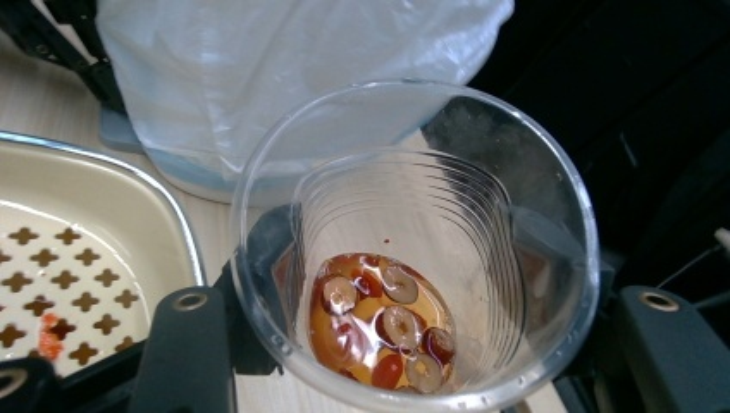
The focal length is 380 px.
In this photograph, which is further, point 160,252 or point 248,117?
point 248,117

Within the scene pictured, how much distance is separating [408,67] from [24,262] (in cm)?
19.6

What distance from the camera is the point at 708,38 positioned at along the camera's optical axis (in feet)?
3.104

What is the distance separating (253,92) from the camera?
0.218m

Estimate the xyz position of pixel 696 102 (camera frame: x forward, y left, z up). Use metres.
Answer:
(0.961, -0.858, 0.269)

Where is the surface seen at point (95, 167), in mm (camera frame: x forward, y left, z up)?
(142, 103, 15)

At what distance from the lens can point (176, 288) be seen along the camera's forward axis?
0.141 metres

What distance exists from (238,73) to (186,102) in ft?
0.149

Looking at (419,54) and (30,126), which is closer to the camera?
(419,54)

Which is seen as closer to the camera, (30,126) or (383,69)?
(383,69)

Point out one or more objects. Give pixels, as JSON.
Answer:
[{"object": "clear plastic cup", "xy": [414, 250]}]

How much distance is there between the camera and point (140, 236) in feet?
0.488

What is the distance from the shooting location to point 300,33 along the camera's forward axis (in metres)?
0.197

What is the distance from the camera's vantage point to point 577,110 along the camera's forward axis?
117.5cm

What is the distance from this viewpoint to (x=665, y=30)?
3.280 feet

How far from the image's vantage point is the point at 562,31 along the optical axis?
1.164 m

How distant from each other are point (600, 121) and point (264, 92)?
48.09 inches

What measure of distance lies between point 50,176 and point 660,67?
1.335 meters
